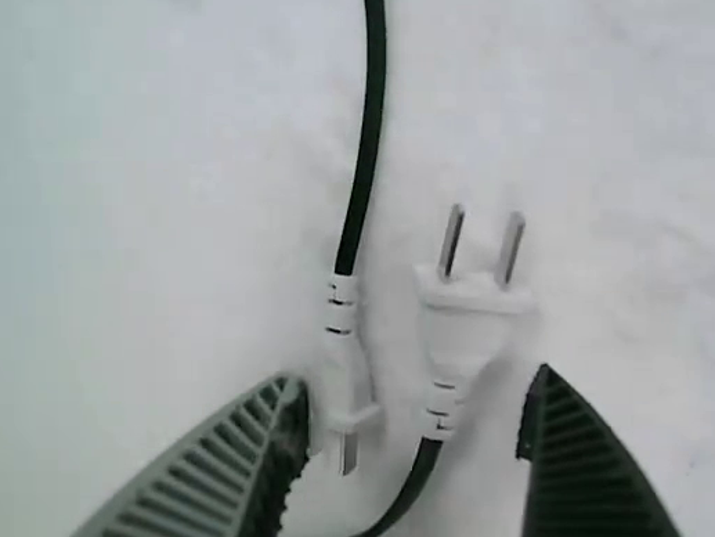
Looking through the camera, the loose plug @ <468, 313> is about 13.0 centimeters away.
From the spot at pixel <121, 57> to the loose plug @ <468, 313> it is 12.5 centimeters.
In this image, the depth of the spot at pixel <121, 57> is roughly 17.9 centimeters.
Depth-wise, of the spot at pixel <73, 15> and the spot at pixel <138, 521>, the nearer is the spot at pixel <138, 521>.
